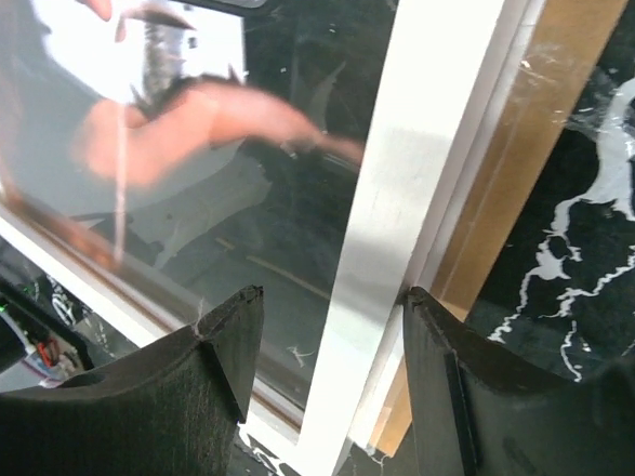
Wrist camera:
point (222, 242) range from camera ... 21 centimetres
d_depth(point (155, 111), point (548, 311)) ... 6 centimetres
point-to-point distance point (548, 311)–point (222, 242) ... 14 centimetres
depth reading for point (223, 24) ... 15 centimetres
point (346, 288) depth value ... 15 centimetres
3D distance between point (346, 288) and point (252, 309) ... 3 centimetres
point (453, 274) depth value ... 15 centimetres
